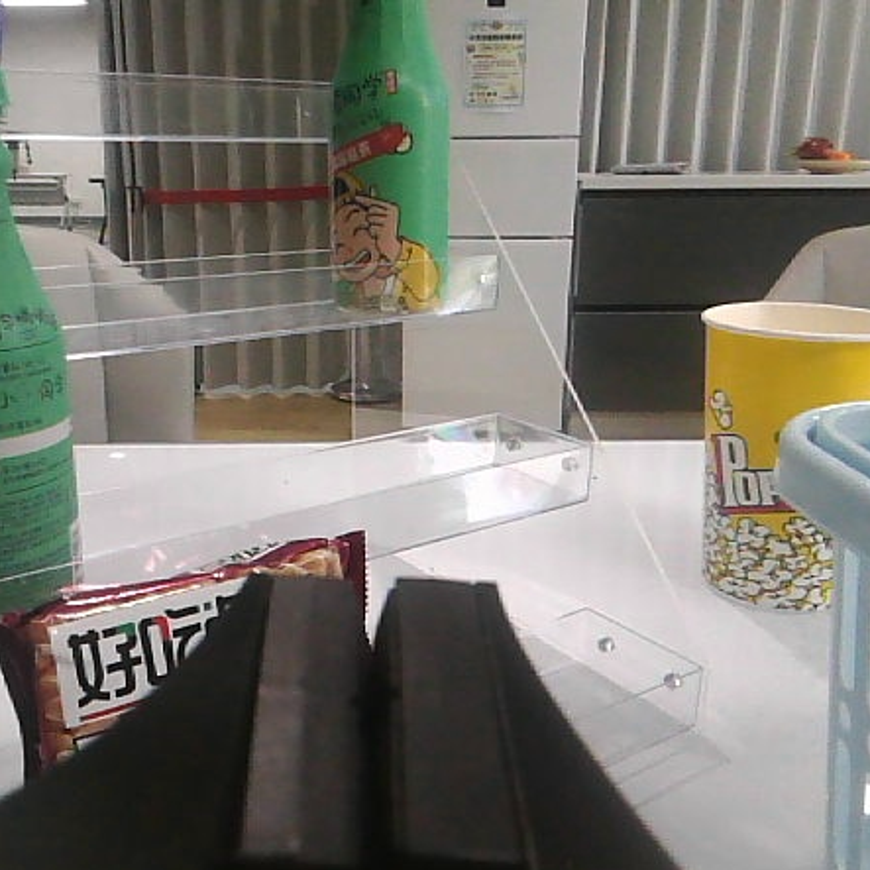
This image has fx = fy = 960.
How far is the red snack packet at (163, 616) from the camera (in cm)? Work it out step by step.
Real size ≈ 12.6 cm
Edge pixels: (11, 699), (310, 538)
Size in the image = √((310 − 11)² + (699 − 538)²) = 340 px
Distance = focal length × real size / size in the image = 960 × 12.6 / 340 = 35.6 cm
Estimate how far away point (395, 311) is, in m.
0.52
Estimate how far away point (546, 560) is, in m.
0.69
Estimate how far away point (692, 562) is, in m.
0.68
